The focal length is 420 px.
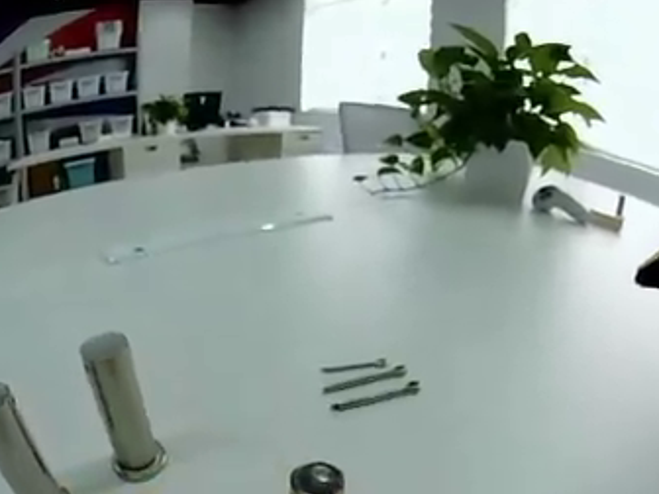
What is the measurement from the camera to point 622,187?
6.572ft

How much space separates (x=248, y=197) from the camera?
2.247 feet

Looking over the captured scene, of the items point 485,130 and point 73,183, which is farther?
point 73,183

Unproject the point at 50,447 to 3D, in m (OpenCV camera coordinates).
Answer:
(-0.140, 0.093, 0.153)

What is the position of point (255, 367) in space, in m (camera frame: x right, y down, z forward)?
(-0.043, 0.070, 0.234)

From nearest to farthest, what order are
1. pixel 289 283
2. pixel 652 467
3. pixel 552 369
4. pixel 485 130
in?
1. pixel 652 467
2. pixel 552 369
3. pixel 289 283
4. pixel 485 130

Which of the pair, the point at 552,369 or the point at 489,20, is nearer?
the point at 552,369

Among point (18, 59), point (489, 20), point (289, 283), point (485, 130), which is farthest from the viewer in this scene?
point (18, 59)

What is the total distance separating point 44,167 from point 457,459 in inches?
194.60

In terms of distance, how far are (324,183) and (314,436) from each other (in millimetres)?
676

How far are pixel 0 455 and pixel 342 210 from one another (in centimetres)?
54.2

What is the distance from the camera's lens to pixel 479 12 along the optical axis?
2447mm

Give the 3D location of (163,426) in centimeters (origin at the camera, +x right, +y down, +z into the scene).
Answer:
(-8.3, 8.6, 18.0)

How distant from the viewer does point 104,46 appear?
13.665 ft

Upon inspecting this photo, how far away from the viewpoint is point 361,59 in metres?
3.703

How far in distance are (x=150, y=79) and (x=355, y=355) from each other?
5517mm

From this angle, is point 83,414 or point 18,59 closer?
point 83,414

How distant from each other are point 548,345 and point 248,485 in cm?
23.4

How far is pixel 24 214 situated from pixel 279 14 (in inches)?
192.51

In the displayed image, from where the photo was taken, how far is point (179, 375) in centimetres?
22.2

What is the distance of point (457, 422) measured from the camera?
19.4 centimetres

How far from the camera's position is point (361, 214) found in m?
0.594

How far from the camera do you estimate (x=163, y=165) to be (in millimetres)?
2676
